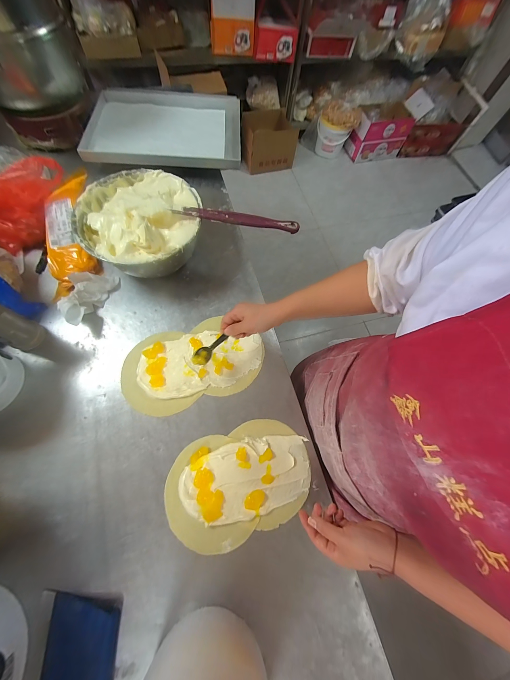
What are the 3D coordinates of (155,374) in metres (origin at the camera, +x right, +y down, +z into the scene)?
(-0.203, 0.071, 0.486)

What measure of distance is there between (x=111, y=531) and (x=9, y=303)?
46.3 centimetres

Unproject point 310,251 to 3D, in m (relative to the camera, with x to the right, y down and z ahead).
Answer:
(0.364, -0.575, 1.558)

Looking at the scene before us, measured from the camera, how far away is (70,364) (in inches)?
19.40

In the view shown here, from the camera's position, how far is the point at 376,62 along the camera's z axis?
4.720 feet

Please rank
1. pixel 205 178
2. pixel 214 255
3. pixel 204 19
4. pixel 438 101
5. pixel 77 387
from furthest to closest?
1. pixel 438 101
2. pixel 204 19
3. pixel 205 178
4. pixel 214 255
5. pixel 77 387

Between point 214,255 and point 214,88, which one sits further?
point 214,88

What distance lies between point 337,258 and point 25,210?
148.3 centimetres

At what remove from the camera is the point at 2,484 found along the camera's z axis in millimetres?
403

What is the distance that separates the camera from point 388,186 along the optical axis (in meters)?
1.69

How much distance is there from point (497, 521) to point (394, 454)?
0.11 meters

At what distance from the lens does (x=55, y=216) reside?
554mm

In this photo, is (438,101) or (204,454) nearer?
(204,454)

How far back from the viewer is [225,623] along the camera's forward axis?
34.2 cm

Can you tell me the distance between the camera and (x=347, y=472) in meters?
0.35

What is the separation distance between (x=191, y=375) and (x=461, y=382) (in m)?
0.43

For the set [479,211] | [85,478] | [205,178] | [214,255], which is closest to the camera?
[479,211]

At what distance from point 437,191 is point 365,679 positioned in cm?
220.1

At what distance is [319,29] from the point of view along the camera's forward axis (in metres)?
1.25

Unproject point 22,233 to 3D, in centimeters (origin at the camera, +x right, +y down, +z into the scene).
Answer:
(-52.3, -24.0, 53.8)

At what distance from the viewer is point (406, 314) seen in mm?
274

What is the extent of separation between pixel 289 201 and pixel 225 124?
97.4 cm

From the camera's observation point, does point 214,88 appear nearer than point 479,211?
No
